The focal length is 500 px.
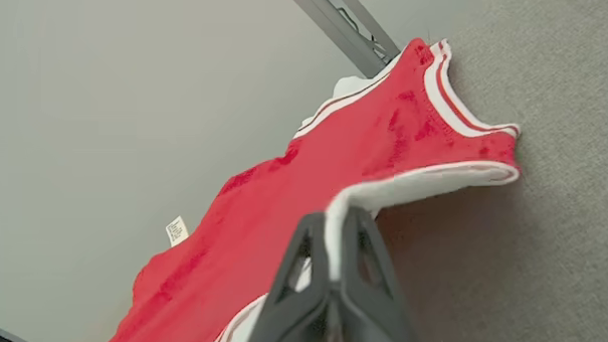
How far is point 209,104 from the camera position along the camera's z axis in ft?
2.671

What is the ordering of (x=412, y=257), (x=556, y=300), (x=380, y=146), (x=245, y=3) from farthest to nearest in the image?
(x=245, y=3)
(x=380, y=146)
(x=412, y=257)
(x=556, y=300)

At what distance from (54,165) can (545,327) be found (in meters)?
0.866

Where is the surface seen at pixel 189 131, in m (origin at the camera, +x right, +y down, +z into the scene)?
(-0.191, -0.066, 0.841)

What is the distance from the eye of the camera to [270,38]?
0.757 metres

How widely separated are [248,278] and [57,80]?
61.4 centimetres

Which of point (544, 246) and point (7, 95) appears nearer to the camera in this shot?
point (544, 246)

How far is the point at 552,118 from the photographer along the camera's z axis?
24.9 cm

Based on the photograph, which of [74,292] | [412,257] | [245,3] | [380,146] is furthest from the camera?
[74,292]

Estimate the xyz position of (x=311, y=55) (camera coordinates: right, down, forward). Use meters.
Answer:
(0.011, -0.178, 0.770)

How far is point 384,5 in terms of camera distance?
2.401 ft

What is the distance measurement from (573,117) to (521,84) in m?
0.053

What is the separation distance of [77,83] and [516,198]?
2.420ft

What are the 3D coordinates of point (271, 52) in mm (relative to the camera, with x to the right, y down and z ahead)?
(-49, -181, 769)

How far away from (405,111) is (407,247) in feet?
0.331

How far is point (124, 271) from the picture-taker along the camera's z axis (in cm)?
100.1

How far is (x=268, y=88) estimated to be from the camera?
0.798 meters

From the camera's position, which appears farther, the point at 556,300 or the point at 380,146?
the point at 380,146

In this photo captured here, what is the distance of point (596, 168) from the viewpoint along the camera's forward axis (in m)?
0.209

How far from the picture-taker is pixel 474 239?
0.233m

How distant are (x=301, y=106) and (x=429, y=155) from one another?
55.1 cm

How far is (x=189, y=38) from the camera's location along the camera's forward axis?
757 millimetres

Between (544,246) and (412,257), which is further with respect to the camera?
(412,257)
